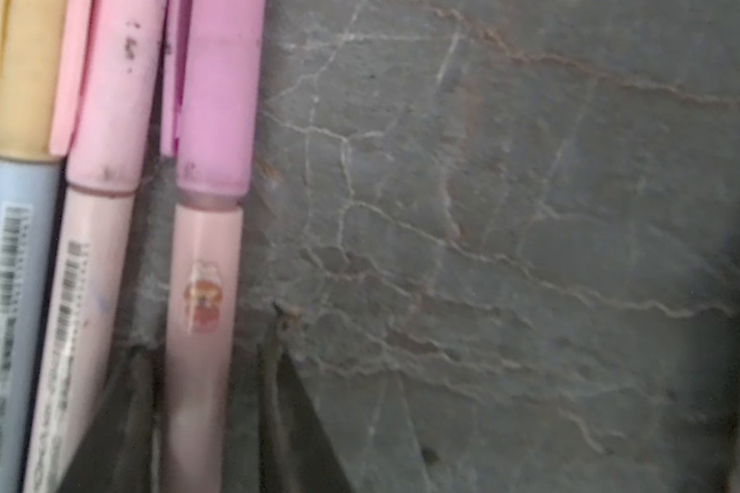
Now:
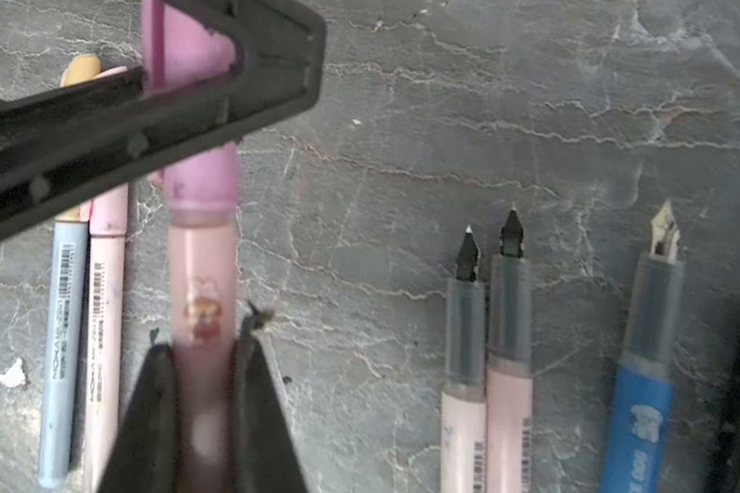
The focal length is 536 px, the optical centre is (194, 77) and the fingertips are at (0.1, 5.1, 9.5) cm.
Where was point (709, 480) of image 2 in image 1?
out of view
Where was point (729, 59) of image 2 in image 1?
out of view
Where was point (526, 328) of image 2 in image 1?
out of view
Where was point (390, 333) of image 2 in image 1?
[625, 377]
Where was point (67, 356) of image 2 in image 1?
[6, 426]
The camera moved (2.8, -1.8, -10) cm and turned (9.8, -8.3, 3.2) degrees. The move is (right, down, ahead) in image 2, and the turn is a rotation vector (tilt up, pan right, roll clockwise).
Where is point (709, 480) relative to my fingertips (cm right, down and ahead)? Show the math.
Same point in image 1: out of view, so can't triangulate
Depth ≈ 14.1 cm
Right of the camera ≈ 13.6 cm
Down from the camera ≈ 10.0 cm
From the fingertips = (right, down, depth) - fingertips = (13.6, 10.0, 14.1) - (0.1, 5.1, 9.5) = (13.5, 4.9, 4.6) cm
Between the fingers? no
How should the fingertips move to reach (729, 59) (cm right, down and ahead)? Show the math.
Same point in image 1: out of view, so can't triangulate
Depth ≈ 16.7 cm
Right of the camera = (x - centre x) * depth / focal length = (729 - 194) * 16.7 / 536 = 16.7 cm
Down from the camera = (y - centre y) * depth / focal length = (59 - 77) * 16.7 / 536 = -0.6 cm
From the fingertips = (right, down, depth) - fingertips = (16.7, -0.6, 16.7) - (0.1, 5.1, 9.5) = (16.6, -5.7, 7.2) cm
Between the fingers? no
